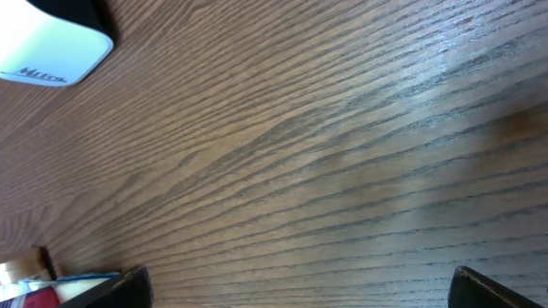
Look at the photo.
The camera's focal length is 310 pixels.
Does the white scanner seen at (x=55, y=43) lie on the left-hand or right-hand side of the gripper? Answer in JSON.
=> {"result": "left"}
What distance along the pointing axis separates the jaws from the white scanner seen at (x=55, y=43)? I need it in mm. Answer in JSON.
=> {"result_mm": 151}
